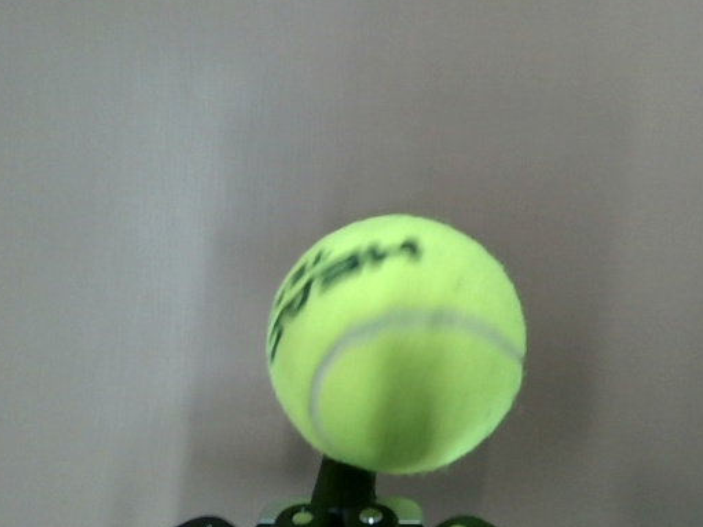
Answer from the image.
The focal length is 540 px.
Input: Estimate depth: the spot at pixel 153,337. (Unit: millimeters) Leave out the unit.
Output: 165
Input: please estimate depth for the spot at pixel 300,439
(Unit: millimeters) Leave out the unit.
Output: 168
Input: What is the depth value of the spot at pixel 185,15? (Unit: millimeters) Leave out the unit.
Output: 163
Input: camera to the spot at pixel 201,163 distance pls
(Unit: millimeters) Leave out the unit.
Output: 165
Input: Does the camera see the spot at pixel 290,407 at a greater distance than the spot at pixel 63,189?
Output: No
